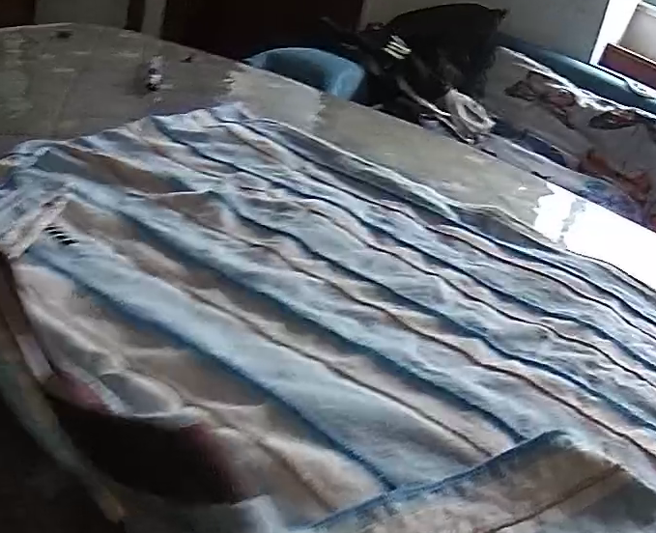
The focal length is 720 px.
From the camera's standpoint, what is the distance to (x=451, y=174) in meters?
0.574

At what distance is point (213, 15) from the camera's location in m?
2.829

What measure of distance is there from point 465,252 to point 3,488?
0.309m

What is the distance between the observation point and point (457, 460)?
0.234 meters

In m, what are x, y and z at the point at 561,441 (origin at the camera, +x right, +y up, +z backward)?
(0.083, -0.058, -0.238)

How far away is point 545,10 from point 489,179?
1719mm

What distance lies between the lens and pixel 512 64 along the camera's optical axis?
6.439 ft

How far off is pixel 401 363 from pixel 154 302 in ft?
0.334

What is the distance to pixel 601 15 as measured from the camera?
6.522 ft

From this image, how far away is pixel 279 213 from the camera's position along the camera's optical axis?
0.407 meters

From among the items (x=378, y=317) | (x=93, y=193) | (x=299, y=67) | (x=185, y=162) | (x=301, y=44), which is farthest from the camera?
(x=301, y=44)

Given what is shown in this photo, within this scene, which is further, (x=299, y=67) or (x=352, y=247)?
(x=299, y=67)

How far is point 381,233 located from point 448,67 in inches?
65.07

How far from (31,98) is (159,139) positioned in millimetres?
147

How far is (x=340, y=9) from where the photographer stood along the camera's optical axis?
2.520 metres

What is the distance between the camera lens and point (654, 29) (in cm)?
240.2

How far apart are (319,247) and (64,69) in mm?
395

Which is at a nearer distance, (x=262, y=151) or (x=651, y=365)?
(x=651, y=365)

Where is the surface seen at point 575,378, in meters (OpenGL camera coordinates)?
(0.112, -0.046, -0.309)

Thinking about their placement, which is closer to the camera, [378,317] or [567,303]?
[378,317]

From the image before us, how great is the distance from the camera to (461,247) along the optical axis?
429 millimetres

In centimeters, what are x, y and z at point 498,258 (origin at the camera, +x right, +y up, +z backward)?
(10.2, 0.7, -42.8)

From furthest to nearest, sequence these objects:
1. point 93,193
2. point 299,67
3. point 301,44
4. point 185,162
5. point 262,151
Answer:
point 301,44, point 299,67, point 262,151, point 185,162, point 93,193
